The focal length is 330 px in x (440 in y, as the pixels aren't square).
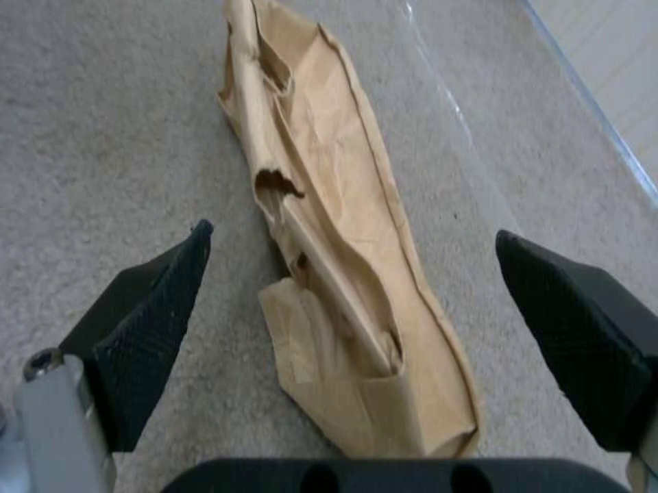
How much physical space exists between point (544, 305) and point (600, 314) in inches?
0.71

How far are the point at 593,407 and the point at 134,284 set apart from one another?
115mm

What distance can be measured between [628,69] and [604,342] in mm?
635

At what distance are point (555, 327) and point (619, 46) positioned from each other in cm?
63.3

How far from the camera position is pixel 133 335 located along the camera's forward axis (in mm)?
73

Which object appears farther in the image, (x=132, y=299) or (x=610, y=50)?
(x=610, y=50)

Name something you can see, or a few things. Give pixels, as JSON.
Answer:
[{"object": "brown paper bag", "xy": [336, 274]}]

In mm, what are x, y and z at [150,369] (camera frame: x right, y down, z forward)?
(-43, 22, 81)

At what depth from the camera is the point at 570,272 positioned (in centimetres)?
9.0

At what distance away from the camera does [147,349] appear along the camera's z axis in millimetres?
79

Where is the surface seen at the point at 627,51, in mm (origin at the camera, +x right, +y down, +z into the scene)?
(457, -230, 515)

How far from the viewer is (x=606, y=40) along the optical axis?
20.98 inches

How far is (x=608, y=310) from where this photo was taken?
0.078m

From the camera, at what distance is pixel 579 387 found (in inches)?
3.33

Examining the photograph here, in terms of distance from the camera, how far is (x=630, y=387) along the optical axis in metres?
0.069

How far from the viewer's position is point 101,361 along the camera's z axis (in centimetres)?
6.4
